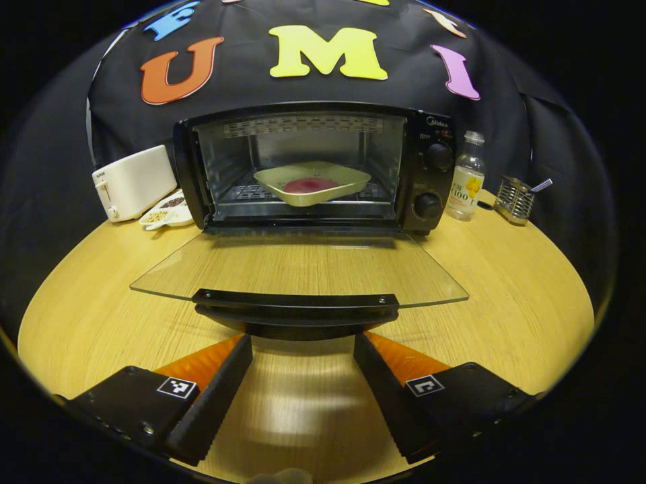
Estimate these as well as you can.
Q: Tell me the distance from the camera to the black electric oven located at (421,168). In mm, please. Leave out the unit. It may not be in the frame, in which case answer "None".
A: 206
Q: Where along the depth axis is the point at (299,99), counting from the camera? In mm, please. Leave out the unit.
A: 447
Q: Could you tell me how far apart the point at (356,404) and the point at (189,340) really are? In mm, please. Leave out the unit.
A: 149
